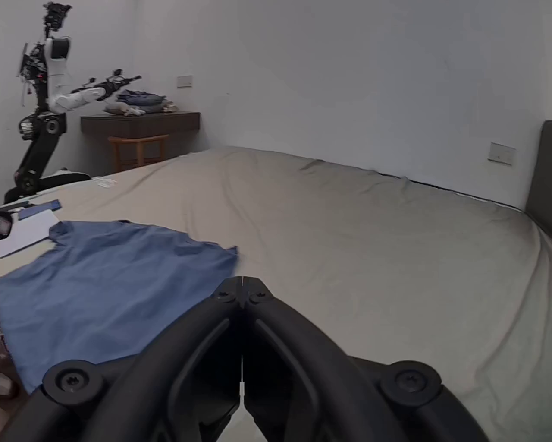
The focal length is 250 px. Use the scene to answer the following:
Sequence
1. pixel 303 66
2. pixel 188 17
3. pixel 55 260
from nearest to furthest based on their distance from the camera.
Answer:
pixel 55 260 < pixel 303 66 < pixel 188 17

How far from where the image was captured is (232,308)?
0.089 meters

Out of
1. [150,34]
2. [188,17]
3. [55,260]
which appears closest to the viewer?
[55,260]

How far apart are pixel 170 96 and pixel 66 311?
1.924m

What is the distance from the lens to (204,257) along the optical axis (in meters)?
0.485

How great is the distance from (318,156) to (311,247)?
0.945m

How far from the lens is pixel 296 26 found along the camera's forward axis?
112.8cm

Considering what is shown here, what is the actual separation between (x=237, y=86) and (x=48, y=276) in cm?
152.5

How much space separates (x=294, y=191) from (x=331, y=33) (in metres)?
0.958

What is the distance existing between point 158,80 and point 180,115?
594mm

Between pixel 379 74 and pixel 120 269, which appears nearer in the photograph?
pixel 120 269

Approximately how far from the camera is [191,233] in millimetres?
592

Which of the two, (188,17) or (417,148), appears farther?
(188,17)

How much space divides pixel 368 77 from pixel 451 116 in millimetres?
501

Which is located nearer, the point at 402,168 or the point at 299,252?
the point at 299,252

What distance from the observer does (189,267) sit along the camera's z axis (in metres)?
0.449

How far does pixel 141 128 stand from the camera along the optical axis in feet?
4.195

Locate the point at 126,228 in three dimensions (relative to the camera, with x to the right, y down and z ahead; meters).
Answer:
(-0.375, 0.031, 0.545)

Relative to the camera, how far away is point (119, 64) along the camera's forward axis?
1.649 metres

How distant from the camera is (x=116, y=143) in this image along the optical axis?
1.409 metres

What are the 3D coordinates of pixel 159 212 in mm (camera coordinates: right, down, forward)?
(-343, -17, 673)

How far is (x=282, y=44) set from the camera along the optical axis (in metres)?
1.212

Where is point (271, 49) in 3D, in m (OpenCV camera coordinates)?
(0.004, -1.039, 1.251)
